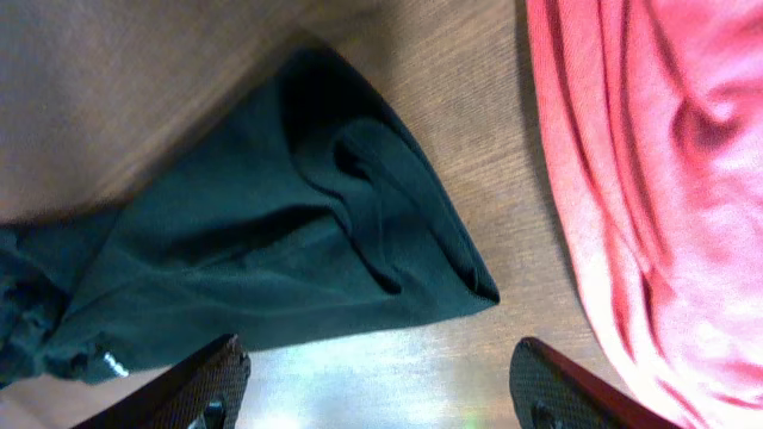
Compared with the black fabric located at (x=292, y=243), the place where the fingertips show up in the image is lower.
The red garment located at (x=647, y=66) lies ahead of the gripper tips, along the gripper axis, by 4.8 cm.
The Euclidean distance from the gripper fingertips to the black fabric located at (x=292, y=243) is 11.5 cm.
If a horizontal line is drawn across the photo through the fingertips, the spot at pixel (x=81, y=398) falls below it.
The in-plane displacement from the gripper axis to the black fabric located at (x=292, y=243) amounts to 4.5 cm to the left and 2.6 cm down.
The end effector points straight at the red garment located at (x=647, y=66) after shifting 7.9 cm to the right and 6.4 cm up.
